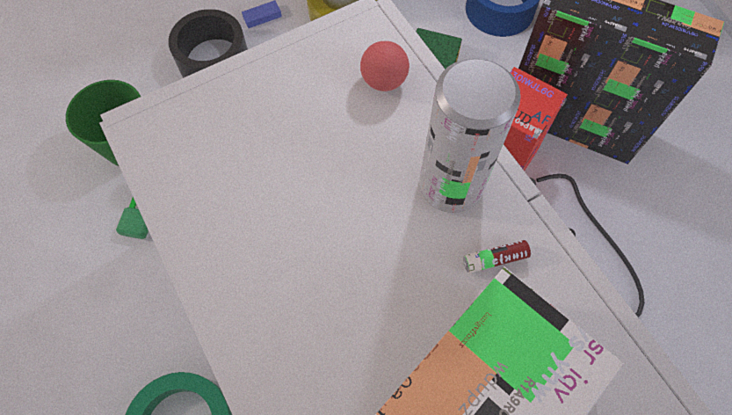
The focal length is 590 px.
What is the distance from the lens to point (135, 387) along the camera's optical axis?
0.64 m

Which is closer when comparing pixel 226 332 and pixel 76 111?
pixel 226 332

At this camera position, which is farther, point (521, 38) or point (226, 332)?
point (521, 38)

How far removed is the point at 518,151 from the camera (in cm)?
65.3

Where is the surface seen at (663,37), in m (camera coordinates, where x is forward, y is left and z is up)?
(0.582, -0.296, 0.169)

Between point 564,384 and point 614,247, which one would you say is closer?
point 564,384

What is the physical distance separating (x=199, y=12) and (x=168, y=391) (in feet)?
1.62

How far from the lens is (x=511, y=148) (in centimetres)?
65.5

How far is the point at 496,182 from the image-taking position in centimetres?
48.5

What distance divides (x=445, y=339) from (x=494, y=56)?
55.6 cm

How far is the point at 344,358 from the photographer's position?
1.400 ft

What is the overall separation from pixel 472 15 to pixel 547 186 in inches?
10.90

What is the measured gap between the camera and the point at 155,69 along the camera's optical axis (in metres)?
0.81

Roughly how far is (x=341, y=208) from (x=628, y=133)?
413 mm

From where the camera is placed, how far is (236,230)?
468 mm

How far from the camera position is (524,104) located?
63.4 cm

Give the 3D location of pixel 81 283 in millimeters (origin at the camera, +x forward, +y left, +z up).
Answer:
(689, 335, -89)
